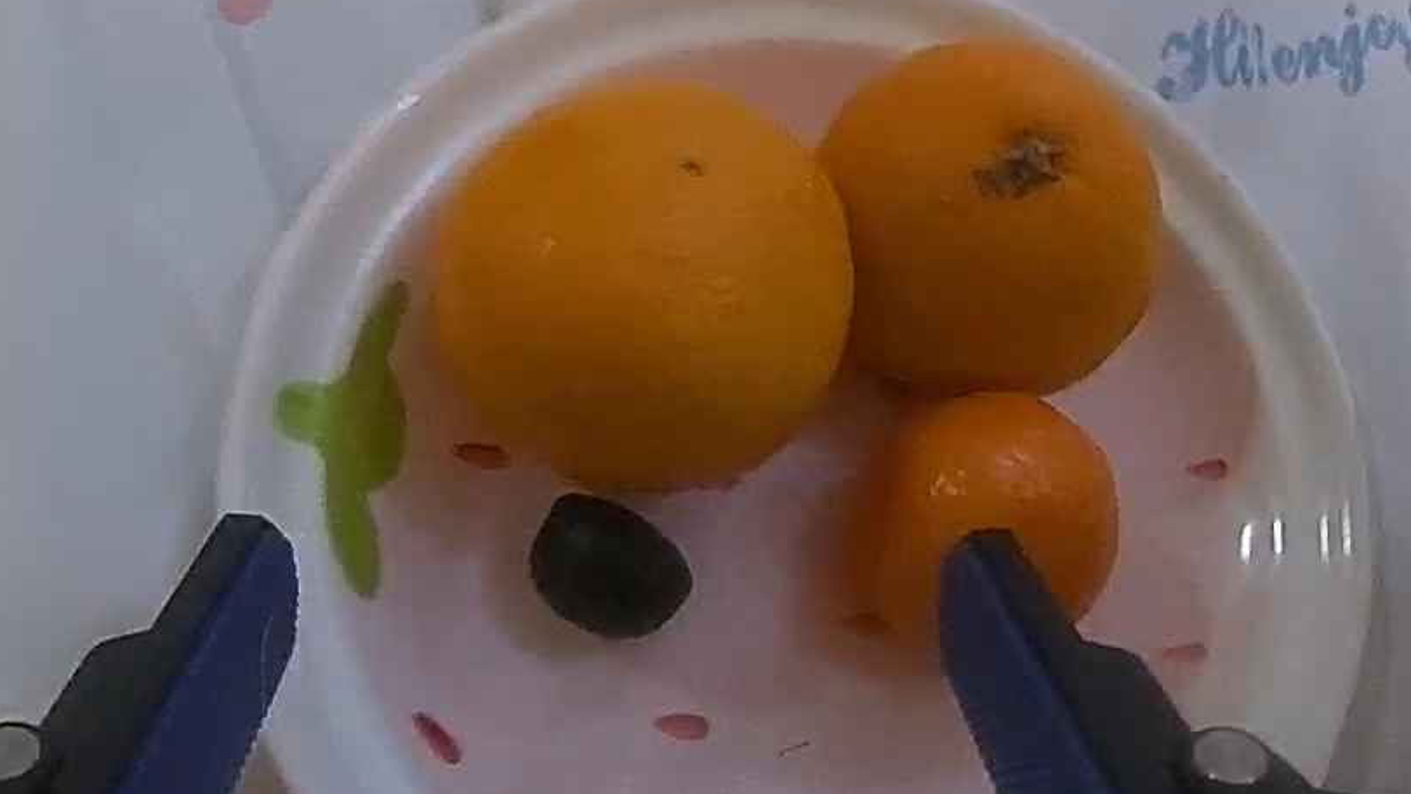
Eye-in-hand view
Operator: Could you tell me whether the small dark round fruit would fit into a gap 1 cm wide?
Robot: no
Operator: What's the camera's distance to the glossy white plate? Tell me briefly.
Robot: 16.6 cm from the camera.
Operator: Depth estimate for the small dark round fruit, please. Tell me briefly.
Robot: About 15.6 cm from the camera.
